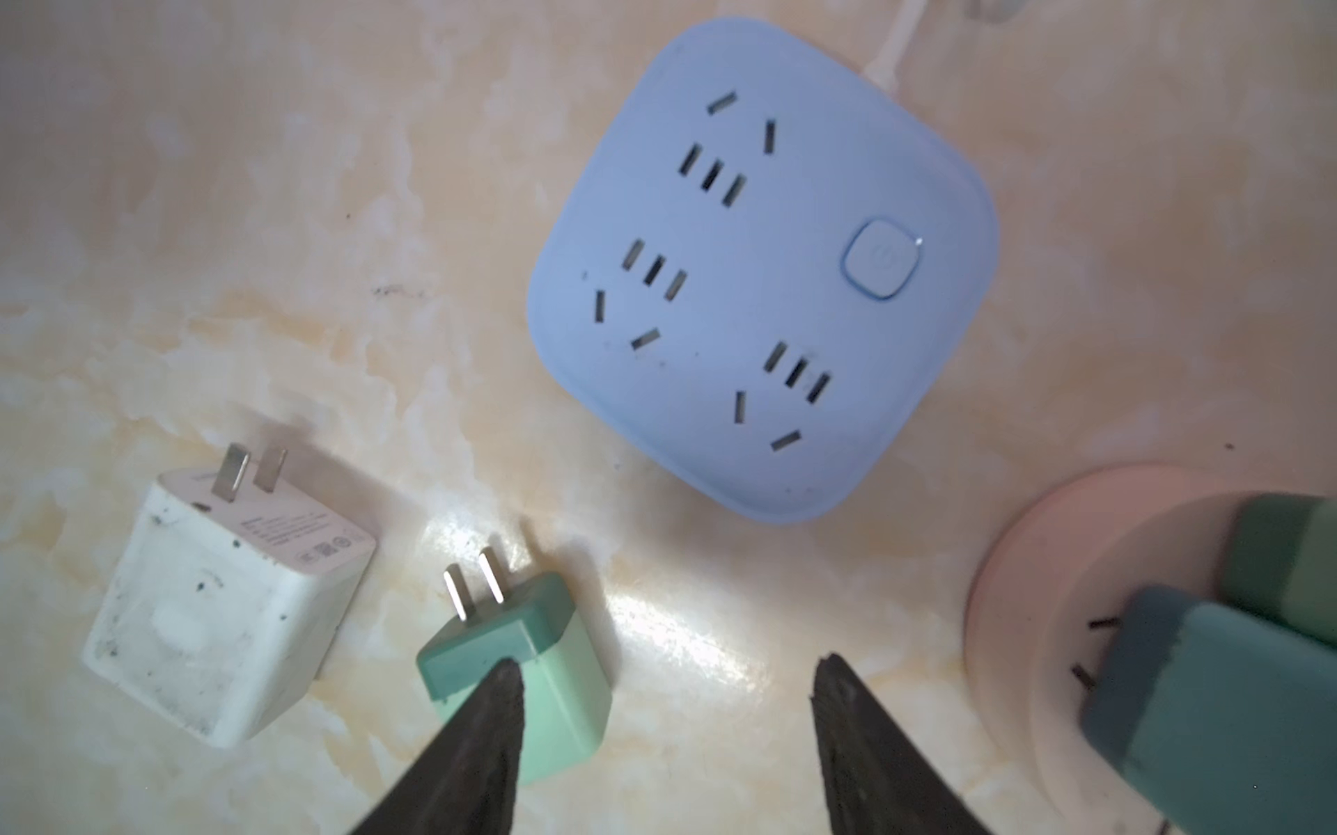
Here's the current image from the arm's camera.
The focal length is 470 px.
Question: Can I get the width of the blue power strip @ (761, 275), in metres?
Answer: I'd put it at 0.098 m.

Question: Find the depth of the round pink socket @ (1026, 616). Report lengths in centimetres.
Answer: Looks like 12.2 cm.

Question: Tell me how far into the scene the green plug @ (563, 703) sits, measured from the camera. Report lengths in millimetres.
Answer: The depth is 127 mm.

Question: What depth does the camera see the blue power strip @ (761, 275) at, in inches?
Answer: 4.4 in, roughly.

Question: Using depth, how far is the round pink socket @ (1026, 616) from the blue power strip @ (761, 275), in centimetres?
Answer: Close to 10.8 cm.

